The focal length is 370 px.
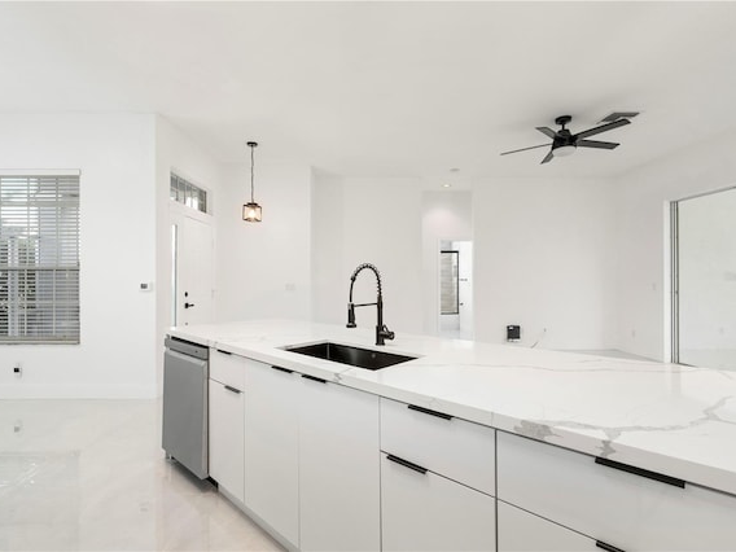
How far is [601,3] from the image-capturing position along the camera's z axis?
231cm

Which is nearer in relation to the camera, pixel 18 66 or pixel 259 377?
pixel 259 377

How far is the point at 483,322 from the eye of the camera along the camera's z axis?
20.9 feet

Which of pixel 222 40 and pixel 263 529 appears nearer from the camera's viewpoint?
pixel 263 529

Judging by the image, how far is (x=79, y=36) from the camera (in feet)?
8.29

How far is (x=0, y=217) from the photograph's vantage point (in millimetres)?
3595

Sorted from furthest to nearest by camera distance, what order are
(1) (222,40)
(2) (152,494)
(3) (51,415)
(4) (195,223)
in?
(4) (195,223) → (3) (51,415) → (1) (222,40) → (2) (152,494)

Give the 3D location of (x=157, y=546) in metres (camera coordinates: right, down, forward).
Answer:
(-0.94, 1.21, 1.63)

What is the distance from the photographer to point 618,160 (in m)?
5.40

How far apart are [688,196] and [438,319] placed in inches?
157

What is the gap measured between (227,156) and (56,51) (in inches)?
93.7

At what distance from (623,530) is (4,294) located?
502cm

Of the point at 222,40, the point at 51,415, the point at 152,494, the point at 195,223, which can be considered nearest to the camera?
the point at 152,494

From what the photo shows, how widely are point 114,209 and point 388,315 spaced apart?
4.08 meters

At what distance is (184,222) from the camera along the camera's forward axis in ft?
14.2

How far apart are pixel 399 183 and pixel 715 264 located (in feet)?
15.3

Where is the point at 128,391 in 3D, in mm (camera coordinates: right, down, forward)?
(-2375, 1151, 3612)

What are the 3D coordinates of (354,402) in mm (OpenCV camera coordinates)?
(-48, 433, 1272)

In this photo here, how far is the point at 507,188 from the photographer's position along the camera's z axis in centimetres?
639

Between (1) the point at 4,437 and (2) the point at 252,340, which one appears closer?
(2) the point at 252,340

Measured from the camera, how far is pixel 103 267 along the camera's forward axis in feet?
11.9

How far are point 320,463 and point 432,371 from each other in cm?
54

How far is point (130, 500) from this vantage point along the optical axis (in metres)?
1.95
